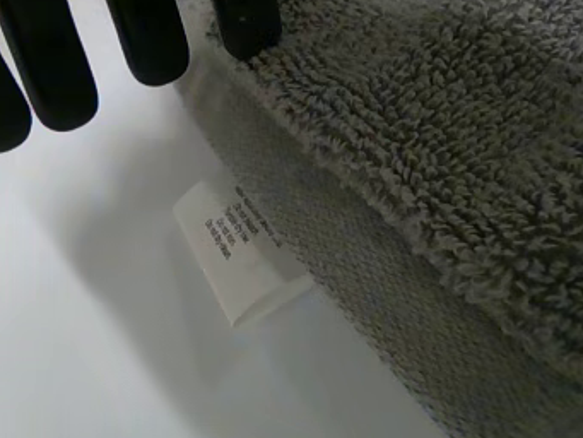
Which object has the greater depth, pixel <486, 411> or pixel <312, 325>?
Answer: Pixel <312, 325>
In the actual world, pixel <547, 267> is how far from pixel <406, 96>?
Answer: About 4.3 cm
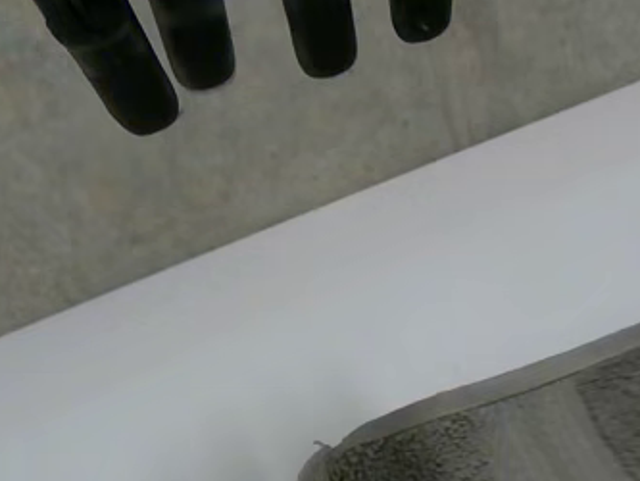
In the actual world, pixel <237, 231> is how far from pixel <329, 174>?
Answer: About 8.5 cm
